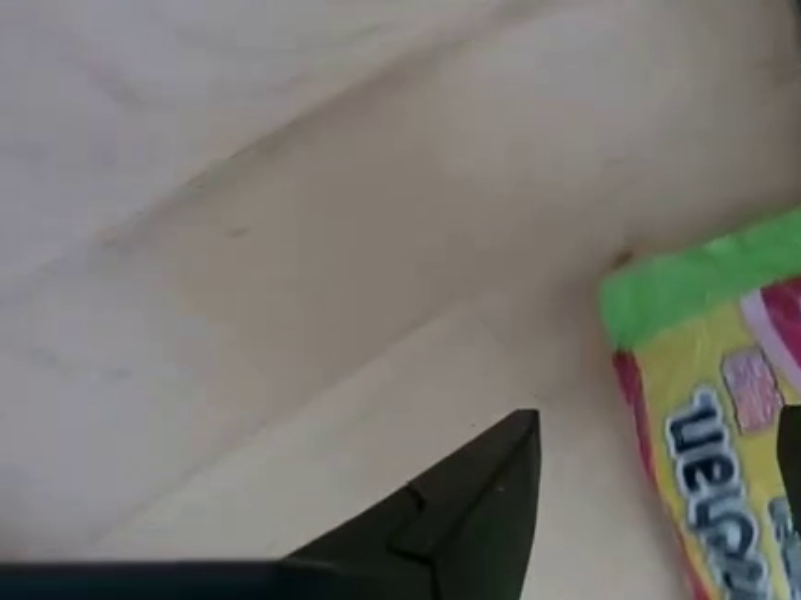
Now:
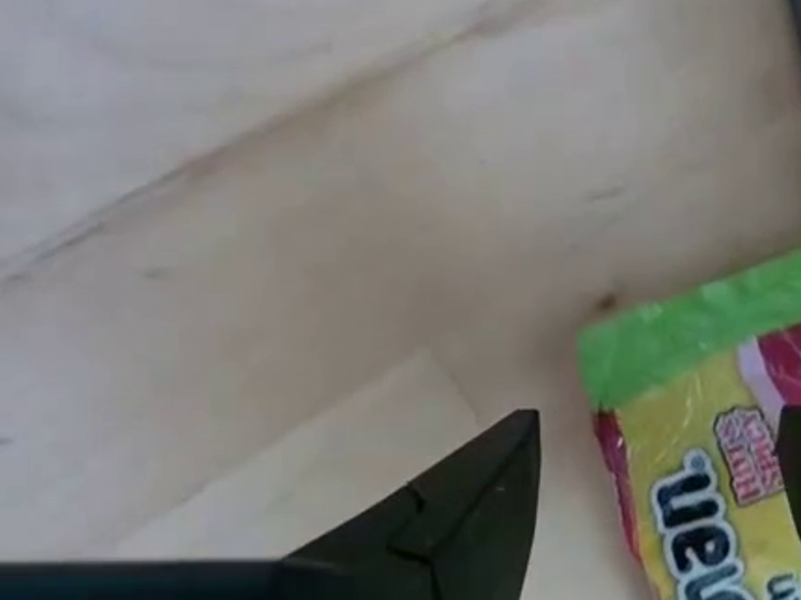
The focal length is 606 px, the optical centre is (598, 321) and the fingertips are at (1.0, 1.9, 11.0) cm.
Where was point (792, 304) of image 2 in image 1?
[792, 258]
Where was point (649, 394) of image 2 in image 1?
[662, 336]
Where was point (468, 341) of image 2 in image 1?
[500, 292]
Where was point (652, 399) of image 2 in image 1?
[665, 341]
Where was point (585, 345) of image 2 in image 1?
[604, 295]
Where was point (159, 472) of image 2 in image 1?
[237, 407]
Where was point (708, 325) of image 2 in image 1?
[715, 277]
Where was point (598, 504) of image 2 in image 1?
[615, 436]
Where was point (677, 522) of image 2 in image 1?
[687, 448]
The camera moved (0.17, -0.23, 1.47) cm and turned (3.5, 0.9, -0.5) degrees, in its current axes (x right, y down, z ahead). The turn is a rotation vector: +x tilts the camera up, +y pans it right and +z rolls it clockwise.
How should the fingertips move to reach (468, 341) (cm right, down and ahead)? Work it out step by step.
In image 1: (500, 292)
Lens distortion: small
With the camera's turn undone = (500, 292) rotated by (-3.5, -0.9, 0.5) degrees = (490, 328)
Disparity in x = 490 - 468 = 22 px
Pixels from centre = 490 - 598 = -108 px
Depth = (focal length · move right - pixels from centre · move ahead) / disparity = (606 · 0.17 - (-108) · 1.47) / 22 = (103.02 - (-158.76)) / 22 = 261.78 / 22 = 11.9 cm
Right of the camera = (x - centre x) · depth / focal length = (468 - 598) · 11.9 / 606 = -2.6 cm
Down from the camera = (y - centre y) · depth / focal length = (341 - 321) · 11.9 / 606 = 0.4 cm
From the fingertips = (right, down, depth) - fingertips = (-2.6, 0.4, 11.9) - (1.0, 1.9, 11.0) = (-3.6, -1.5, 0.9) cm
Between the fingers? maybe
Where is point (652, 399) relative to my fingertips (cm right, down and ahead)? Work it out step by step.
In image 1: (665, 341)
Lens distortion: small
With the camera's turn undone = (665, 341) rotated by (-3.5, -0.9, 0.5) degrees = (655, 379)
Disparity in y = 379 - 399 = -20 px
Pixels from centre = 379 - 321 = 58 px
Depth = (focal length · move down - pixels from centre · move ahead) / disparity = (606 · (-0.23) - 58 · 1.47) / (-20) = (-139.38 - 85.26) / (-20) = -224.64 / (-20) = 11.2 cm
Right of the camera = (x - centre x) · depth / focal length = (652 - 598) · 11.2 / 606 = 1.0 cm
Down from the camera = (y - centre y) · depth / focal length = (399 - 321) · 11.2 / 606 = 1.4 cm
From the fingertips = (right, down, depth) - fingertips = (1.0, 1.4, 11.2) - (1.0, 1.9, 11.0) = (0.0, -0.5, 0.2) cm
Between the fingers? yes
